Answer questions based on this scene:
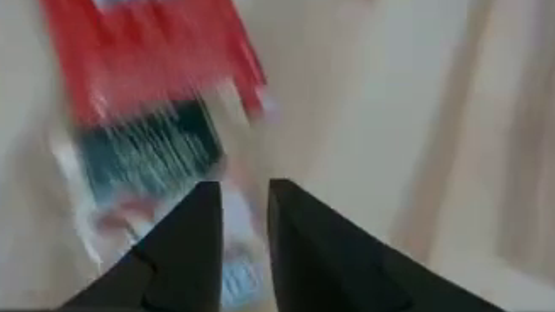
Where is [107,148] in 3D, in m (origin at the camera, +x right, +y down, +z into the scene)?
(-0.054, -0.002, 0.170)

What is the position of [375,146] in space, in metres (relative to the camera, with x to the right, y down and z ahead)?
(0.033, -0.004, 0.197)

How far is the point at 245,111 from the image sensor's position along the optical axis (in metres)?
0.188

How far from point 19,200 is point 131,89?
49 millimetres

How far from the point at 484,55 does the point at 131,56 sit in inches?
5.36

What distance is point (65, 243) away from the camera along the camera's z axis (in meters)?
0.159

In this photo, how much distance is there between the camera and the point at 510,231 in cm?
20.0

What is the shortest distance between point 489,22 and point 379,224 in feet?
0.330

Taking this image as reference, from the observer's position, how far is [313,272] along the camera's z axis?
80 millimetres

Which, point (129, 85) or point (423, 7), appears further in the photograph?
point (423, 7)

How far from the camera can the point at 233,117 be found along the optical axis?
0.186 meters

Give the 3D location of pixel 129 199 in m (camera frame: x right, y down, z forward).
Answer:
(-0.046, 0.013, 0.168)

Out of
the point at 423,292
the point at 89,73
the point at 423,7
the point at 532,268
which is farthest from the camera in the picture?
the point at 423,7

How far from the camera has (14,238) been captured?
0.155m

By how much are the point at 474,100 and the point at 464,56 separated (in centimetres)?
1.9

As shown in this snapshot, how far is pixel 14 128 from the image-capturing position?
0.542ft

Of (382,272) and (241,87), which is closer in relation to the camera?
(382,272)

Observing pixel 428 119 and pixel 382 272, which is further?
pixel 428 119

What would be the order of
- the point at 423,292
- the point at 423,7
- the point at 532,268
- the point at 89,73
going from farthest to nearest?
the point at 423,7
the point at 532,268
the point at 89,73
the point at 423,292

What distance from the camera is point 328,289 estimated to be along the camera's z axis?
74 millimetres

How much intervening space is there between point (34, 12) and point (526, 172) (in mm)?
183

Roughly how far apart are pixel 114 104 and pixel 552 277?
155 mm

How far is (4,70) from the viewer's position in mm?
170
